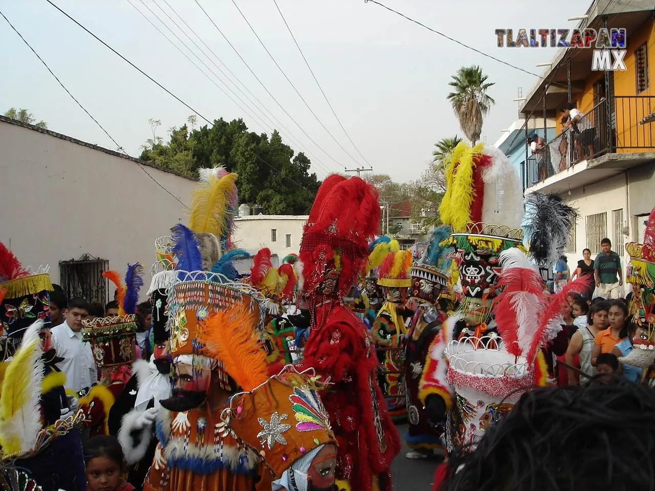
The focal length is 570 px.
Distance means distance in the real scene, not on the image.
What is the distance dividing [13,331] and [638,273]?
4.63m

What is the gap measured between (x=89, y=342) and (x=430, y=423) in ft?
11.1

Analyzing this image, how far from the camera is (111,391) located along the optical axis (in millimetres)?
4316

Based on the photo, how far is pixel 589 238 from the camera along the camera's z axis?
54.7 feet

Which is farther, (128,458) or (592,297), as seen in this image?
(592,297)

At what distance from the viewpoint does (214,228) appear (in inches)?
169

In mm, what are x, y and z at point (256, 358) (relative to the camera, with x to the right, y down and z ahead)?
(-320, 508, 2551)

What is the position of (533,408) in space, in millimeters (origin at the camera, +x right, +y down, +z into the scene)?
(298, 235, 821)

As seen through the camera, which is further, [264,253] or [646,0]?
[646,0]

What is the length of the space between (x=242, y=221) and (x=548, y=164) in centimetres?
1572

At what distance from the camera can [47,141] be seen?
11.4 m

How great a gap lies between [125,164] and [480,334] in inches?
494

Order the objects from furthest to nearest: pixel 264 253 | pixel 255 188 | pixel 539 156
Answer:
pixel 255 188, pixel 539 156, pixel 264 253

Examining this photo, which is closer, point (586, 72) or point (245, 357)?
point (245, 357)

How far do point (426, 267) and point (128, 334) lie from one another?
10.0 feet

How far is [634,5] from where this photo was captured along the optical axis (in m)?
11.9

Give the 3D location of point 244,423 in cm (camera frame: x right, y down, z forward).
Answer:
(-33, 72, 229)

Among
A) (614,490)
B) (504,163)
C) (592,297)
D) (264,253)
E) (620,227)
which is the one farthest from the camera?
(620,227)

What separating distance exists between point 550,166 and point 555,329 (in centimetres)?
1561

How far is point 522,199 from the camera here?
15.7ft

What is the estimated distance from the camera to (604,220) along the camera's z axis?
15328mm

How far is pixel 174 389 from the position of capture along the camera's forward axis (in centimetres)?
272

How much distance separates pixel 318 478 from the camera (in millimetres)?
2166
